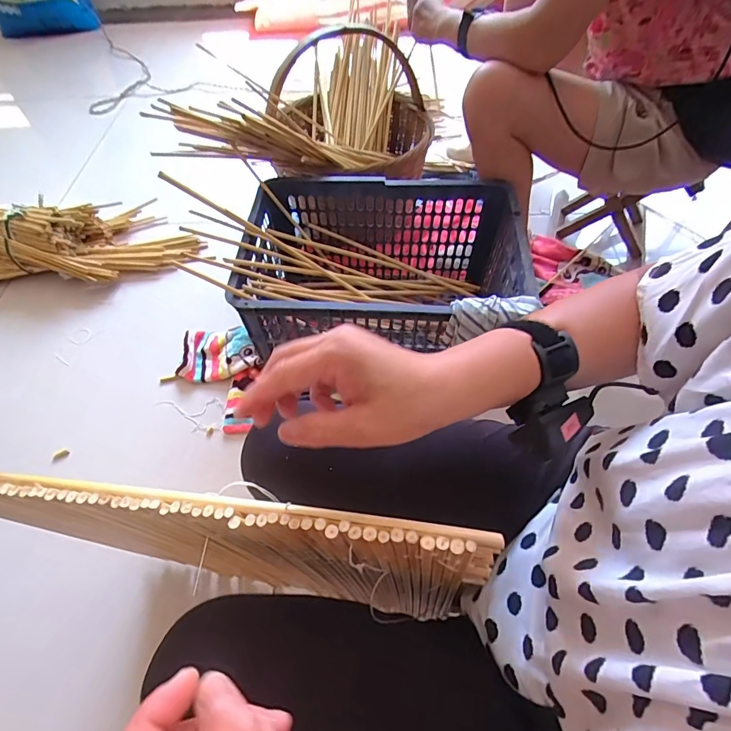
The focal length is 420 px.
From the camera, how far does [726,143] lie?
0.750 metres

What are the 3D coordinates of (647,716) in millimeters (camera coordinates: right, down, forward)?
(139, 174, 207)

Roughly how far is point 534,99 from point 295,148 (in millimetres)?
411

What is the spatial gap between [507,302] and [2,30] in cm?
250.1

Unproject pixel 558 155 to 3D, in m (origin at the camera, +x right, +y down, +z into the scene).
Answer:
(0.341, -0.371, 0.741)

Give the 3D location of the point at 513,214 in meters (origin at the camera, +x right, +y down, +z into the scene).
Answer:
(0.261, -0.265, 0.738)

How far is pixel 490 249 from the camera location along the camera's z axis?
88.9 cm

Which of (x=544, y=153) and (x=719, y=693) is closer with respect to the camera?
(x=719, y=693)

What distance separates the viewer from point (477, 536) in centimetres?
27.0

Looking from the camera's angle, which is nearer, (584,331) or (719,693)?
(719,693)

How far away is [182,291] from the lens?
1008mm

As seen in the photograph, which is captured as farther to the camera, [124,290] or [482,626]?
[124,290]

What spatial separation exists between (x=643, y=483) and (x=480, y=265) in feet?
2.429

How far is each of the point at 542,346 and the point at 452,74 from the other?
105.6cm

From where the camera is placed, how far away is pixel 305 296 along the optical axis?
2.307 feet

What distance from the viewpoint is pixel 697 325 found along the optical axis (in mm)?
267

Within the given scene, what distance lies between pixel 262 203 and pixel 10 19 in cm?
192.4

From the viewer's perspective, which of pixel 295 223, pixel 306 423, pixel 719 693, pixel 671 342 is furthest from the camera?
pixel 295 223

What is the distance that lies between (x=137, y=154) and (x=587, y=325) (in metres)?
1.976

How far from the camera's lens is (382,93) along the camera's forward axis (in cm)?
104.9

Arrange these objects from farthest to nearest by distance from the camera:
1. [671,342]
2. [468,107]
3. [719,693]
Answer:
[468,107] → [671,342] → [719,693]

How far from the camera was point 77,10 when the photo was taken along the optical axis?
5.345 feet

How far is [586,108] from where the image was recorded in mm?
683
